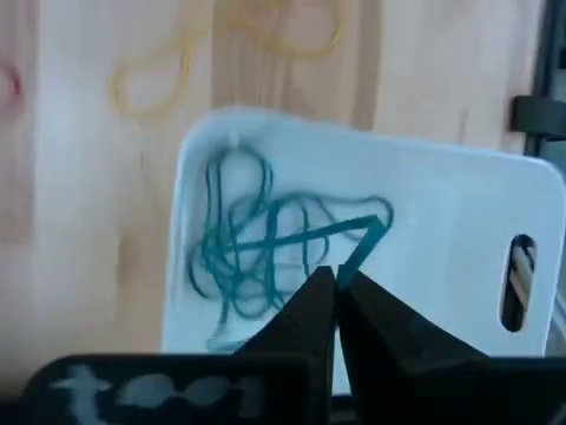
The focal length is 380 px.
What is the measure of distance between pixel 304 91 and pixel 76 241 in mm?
160

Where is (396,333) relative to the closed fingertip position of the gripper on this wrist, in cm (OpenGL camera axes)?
(0.4, -0.1, 4.2)

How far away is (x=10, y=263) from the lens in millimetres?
213

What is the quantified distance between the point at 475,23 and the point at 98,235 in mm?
283

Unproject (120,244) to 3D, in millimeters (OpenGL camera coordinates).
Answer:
(-93, -19, -224)

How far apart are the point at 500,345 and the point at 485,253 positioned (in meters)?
0.058

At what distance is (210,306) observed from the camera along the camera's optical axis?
9.25 inches

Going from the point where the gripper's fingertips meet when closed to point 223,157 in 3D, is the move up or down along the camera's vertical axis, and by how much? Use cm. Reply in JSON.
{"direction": "up", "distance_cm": 5.3}

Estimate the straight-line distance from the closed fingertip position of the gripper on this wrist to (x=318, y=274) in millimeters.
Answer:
13

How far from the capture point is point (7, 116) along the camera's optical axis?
20.6 centimetres

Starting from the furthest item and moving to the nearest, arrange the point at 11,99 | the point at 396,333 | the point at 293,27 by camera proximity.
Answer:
the point at 293,27
the point at 11,99
the point at 396,333

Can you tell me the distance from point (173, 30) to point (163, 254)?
128 mm

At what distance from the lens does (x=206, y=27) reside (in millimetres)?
222

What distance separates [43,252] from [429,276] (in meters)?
0.245

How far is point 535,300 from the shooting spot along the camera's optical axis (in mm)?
204

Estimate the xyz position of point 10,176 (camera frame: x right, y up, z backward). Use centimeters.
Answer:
(-14.4, 1.9, -20.9)

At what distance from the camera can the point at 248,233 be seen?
0.236m

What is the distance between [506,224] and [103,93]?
246 mm

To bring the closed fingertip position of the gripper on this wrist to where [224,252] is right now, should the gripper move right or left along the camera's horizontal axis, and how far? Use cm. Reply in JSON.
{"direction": "left", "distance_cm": 5.1}

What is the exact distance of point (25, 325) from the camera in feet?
0.713

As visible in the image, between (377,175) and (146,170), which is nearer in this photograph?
(146,170)

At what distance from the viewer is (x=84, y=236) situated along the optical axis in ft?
0.720

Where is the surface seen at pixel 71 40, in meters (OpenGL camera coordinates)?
(-0.112, 0.091, -0.208)

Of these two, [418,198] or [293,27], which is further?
[418,198]

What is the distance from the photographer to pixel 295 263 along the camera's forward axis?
0.803ft

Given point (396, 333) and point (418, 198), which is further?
point (418, 198)

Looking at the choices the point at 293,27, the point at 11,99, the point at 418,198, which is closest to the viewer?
the point at 11,99
